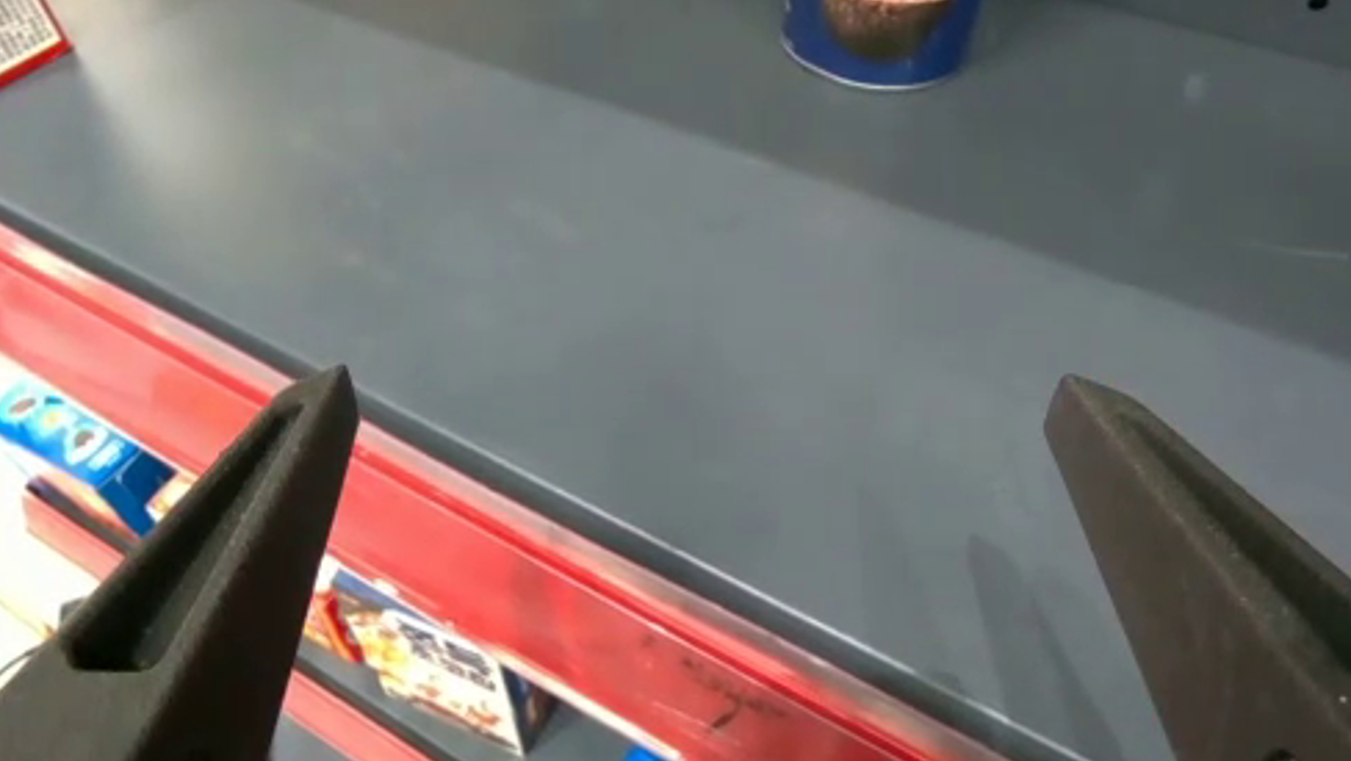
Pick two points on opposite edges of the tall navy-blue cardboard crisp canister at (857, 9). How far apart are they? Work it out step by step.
Actual size ≈ 6.1 cm
Endpoints: (787, 9), (975, 9)
Size in pixels = 975 − 787 = 188 px
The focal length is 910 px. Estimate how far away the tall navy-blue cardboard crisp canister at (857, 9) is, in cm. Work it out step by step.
Distance from the camera = focal length × actual size / size in pixels = 910 × 6.1 / 188 = 29.5 cm
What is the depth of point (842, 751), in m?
0.183
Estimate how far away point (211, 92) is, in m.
0.303
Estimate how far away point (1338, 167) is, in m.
0.280
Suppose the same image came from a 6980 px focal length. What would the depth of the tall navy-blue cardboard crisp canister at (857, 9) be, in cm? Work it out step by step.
Distance from the camera = focal length × actual size / size in pixels = 6980 × 6.1 / 188 = 226.5 cm
